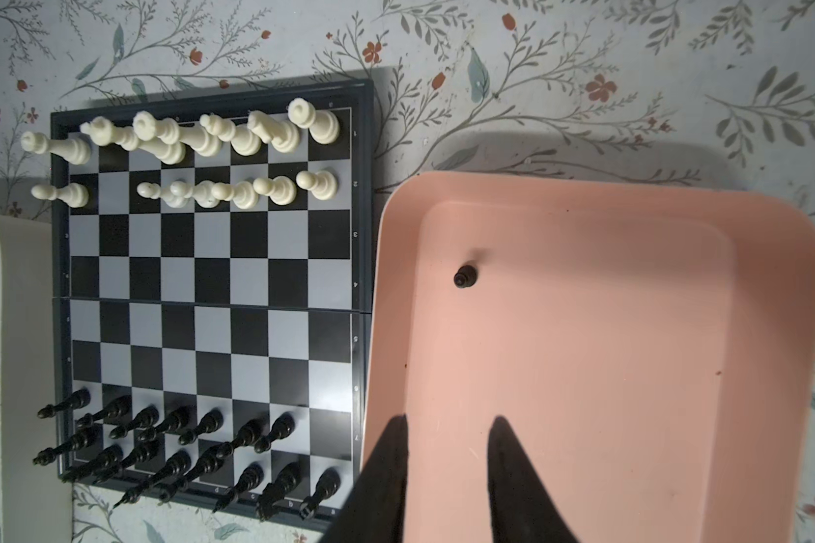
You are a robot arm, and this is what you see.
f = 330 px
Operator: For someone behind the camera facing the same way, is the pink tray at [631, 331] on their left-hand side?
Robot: no
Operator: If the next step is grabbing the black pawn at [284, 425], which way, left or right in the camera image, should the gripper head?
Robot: left
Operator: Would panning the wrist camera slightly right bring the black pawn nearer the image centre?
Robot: no
